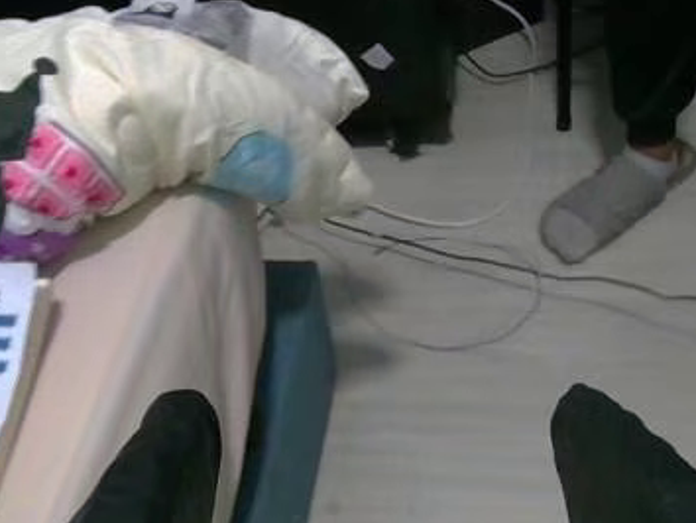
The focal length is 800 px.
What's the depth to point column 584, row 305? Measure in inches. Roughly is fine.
43 inches.
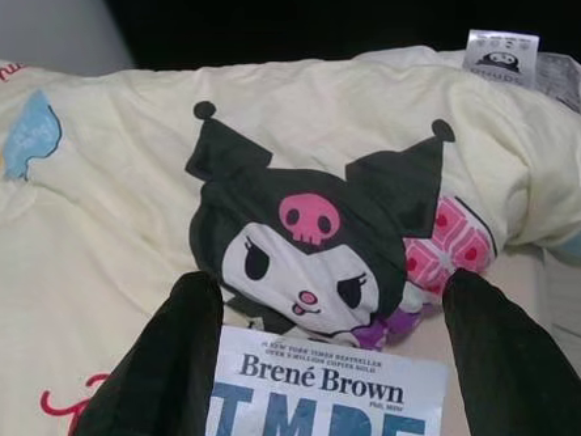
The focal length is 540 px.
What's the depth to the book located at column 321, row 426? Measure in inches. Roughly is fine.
13 inches.
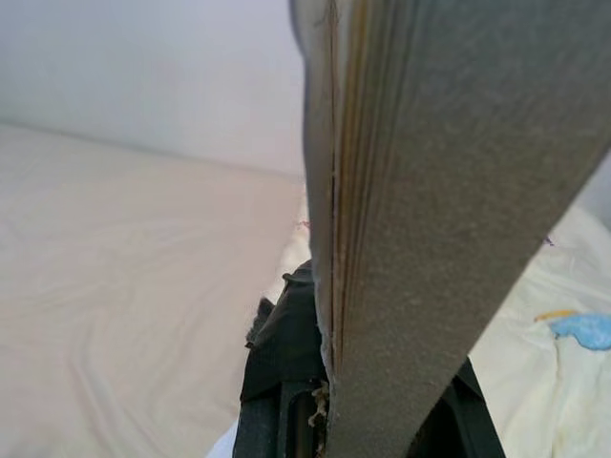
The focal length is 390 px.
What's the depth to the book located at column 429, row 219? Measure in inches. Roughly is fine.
2 inches.
